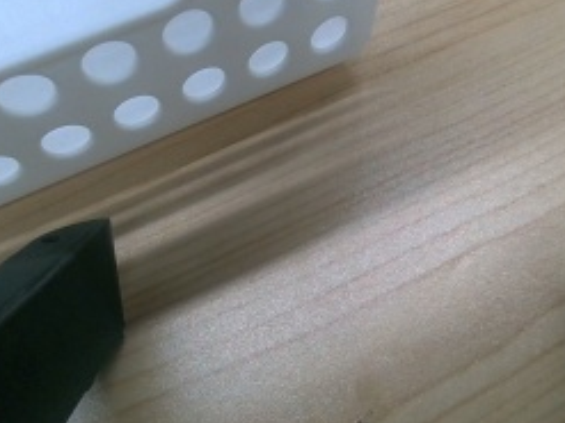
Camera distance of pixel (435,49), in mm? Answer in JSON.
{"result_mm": 127}
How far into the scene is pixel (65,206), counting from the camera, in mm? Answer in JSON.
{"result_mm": 113}
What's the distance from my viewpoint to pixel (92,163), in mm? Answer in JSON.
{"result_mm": 106}
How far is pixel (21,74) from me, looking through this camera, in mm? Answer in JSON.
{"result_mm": 79}
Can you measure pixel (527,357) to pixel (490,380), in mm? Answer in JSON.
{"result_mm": 9}
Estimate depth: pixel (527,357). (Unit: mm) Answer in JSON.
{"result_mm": 95}
